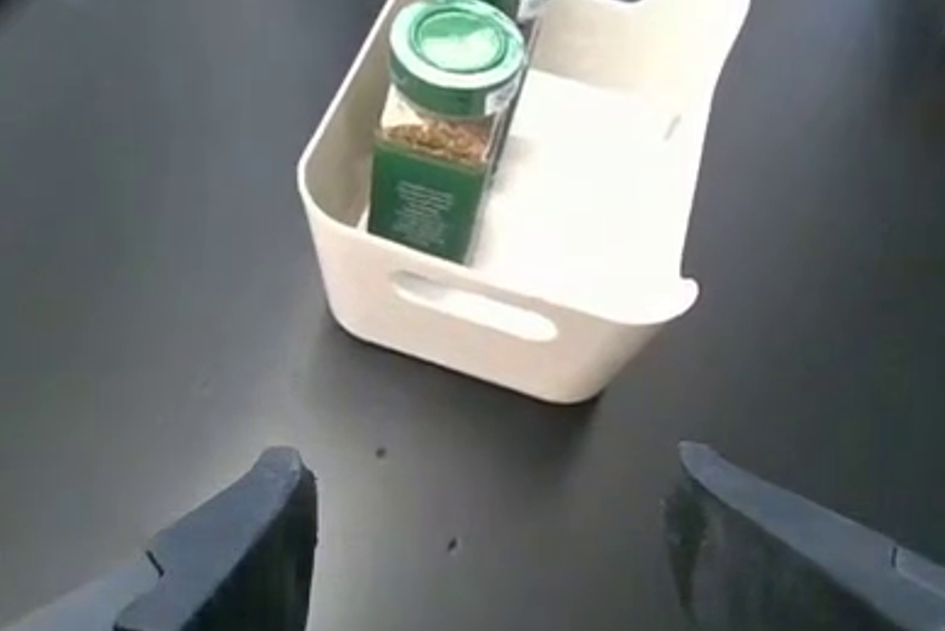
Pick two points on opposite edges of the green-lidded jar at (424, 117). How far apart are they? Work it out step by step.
Real size ≈ 3.8 cm
Endpoints: (385, 106), (493, 138)
Size in pixels = √((493 − 385)² + (138 − 106)²) = 113 px
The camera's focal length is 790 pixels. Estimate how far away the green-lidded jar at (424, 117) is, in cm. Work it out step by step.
Distance from the camera = focal length × real size ÷ size in pixels = 790 × 3.8 ÷ 113 = 26.6 cm
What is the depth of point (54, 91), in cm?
38.2
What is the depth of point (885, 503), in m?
0.31
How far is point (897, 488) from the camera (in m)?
0.32
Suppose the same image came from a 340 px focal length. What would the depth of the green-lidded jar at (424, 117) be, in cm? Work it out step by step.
Distance from the camera = focal length × real size ÷ size in pixels = 340 × 3.8 ÷ 113 = 11.4 cm
